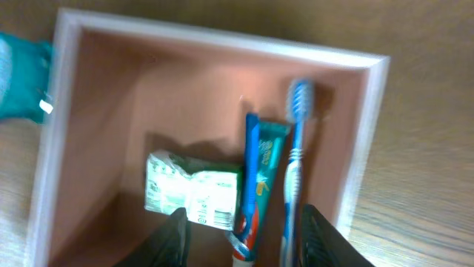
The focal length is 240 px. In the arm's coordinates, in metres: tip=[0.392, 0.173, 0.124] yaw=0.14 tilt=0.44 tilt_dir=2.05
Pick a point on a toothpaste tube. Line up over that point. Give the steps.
Toothpaste tube: at (274, 130)
Where the gripper would land: (255, 171)
Gap right in the picture ≈ 0.015 m
Gap up in the picture ≈ 0.034 m
Picture right, in the arm's axes = (cos(yaw), sin(yaw)) = (cos(0.14), sin(0.14)) = (0.990, 0.140)
Picture up, in the arm's axes = (-sin(yaw), cos(yaw)) = (-0.140, 0.990)
Move = gap right * picture right + gap up * picture up = 0.015 * (0.990, 0.140) + 0.034 * (-0.140, 0.990) = (0.010, 0.036) m
New position = tip + move = (0.392, 0.173) + (0.010, 0.036) = (0.402, 0.209) m
Distance to move = sqrt(0.010^2 + 0.036^2) = 0.037 m
Lined up to begin with (within 0.02 m)? 0.037 >= 0.02, so no
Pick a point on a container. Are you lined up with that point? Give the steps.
Container: at (160, 82)
Where the gripper would land: (255, 171)
Gap right in the picture ≈ -0.098 m
Gap up in the picture ≈ 0.081 m
Picture right, in the arm's axes = (cos(yaw), sin(yaw)) = (cos(0.14), sin(0.14)) = (0.990, 0.140)
Picture up, in the arm's axes = (-sin(yaw), cos(yaw)) = (-0.140, 0.990)
Move = gap right * picture right + gap up * picture up = -0.098 * (0.990, 0.140) + 0.081 * (-0.140, 0.990) = (-0.108, 0.066) m
New position = tip + move = (0.392, 0.173) + (-0.108, 0.066) = (0.284, 0.239) m
Distance to move = sqrt((-0.108)^2 + 0.066^2) = 0.127 m
Lined up (within 0.02 m)? 0.127 >= 0.02, so no
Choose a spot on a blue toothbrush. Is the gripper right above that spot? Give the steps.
Blue toothbrush: at (298, 101)
Where the gripper would land: (255, 171)
Gap right in the picture ≈ 0.035 m
Gap up in the picture ≈ 0.060 m
Picture right, in the arm's axes = (cos(yaw), sin(yaw)) = (cos(0.14), sin(0.14)) = (0.990, 0.140)
Picture up, in the arm's axes = (-sin(yaw), cos(yaw)) = (-0.140, 0.990)
Move = gap right * picture right + gap up * picture up = 0.035 * (0.990, 0.140) + 0.060 * (-0.140, 0.990) = (0.026, 0.064) m
New position = tip + move = (0.392, 0.173) + (0.026, 0.064) = (0.418, 0.237) m
Distance to move = sqrt(0.026^2 + 0.064^2) = 0.069 m
Lined up (within 0.02 m)? 0.069 >= 0.02, so no
